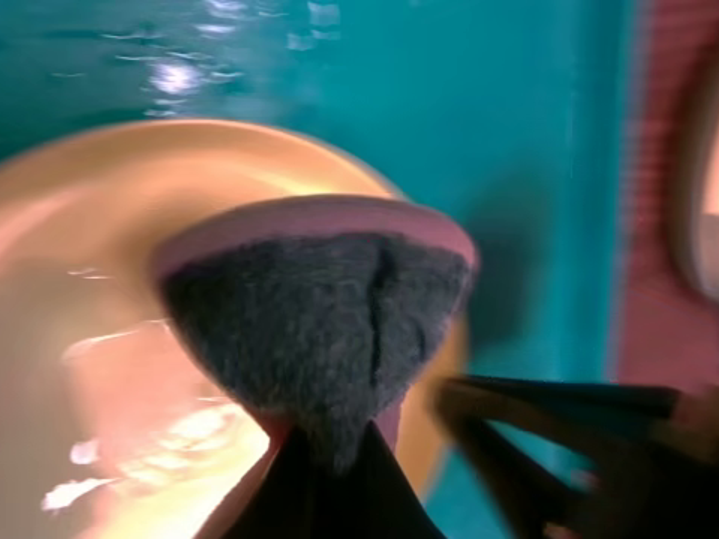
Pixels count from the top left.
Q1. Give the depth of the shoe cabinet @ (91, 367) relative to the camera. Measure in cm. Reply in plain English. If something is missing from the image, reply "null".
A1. null

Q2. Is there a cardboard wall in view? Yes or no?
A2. no

